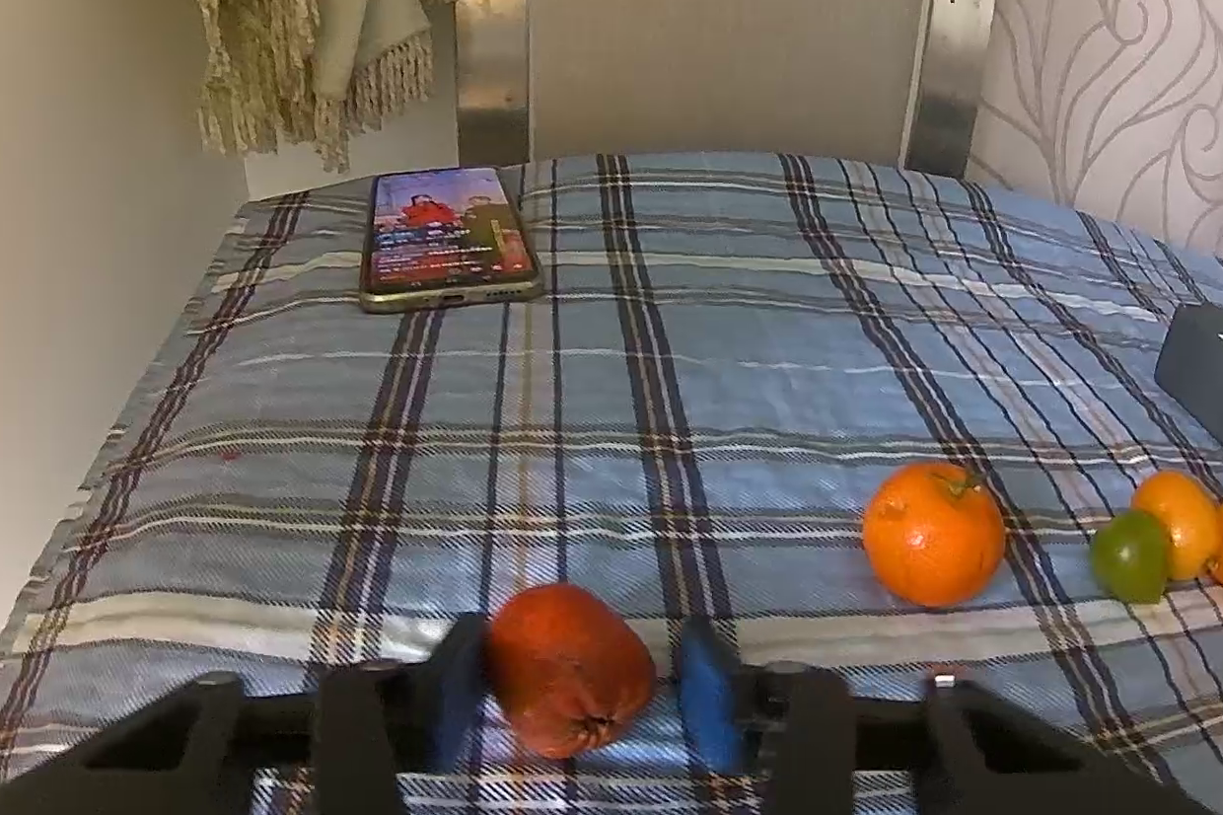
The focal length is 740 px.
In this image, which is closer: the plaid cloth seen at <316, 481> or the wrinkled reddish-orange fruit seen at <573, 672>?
the wrinkled reddish-orange fruit
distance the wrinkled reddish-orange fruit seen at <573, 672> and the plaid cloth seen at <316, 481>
about 11.9 centimeters
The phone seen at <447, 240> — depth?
about 33.4 centimeters
